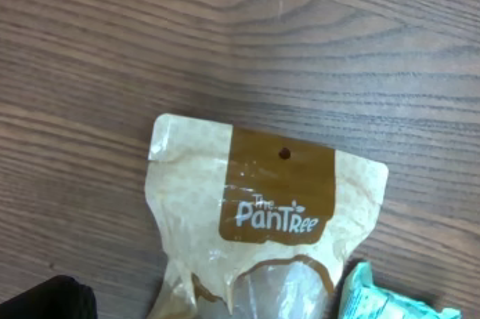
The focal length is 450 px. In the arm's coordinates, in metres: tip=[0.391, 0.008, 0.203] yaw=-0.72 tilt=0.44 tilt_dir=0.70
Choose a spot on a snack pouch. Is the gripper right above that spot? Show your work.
Snack pouch: at (264, 199)
Spot straight below the gripper: (279, 199)
Gap right in the image ≈ -0.008 m
Gap up in the image ≈ 0.001 m
Image right, in the arm's axes = (cos(yaw), sin(yaw)) = (cos(-0.72), sin(-0.72)) = (0.752, -0.659)
Image up, in the arm's axes = (-sin(yaw), cos(yaw)) = (0.659, 0.752)
Move = gap right * image right + gap up * image up = -0.008 * (0.752, -0.659) + 0.001 * (0.659, 0.752) = (-0.005, 0.006) m
New position = tip + move = (0.391, 0.008) + (-0.005, 0.006) = (0.386, 0.014) m
Distance to move = sqrt((-0.005)^2 + 0.006^2) = 0.008 m
Lined up (within 0.02 m)? 0.008 < 0.02, so yes
